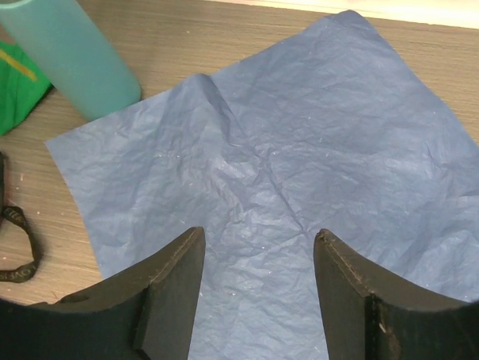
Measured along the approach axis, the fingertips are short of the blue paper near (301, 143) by 11.4 in.
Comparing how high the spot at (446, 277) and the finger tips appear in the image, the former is lower.
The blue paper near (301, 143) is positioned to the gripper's right.
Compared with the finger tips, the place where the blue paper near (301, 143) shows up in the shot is higher.
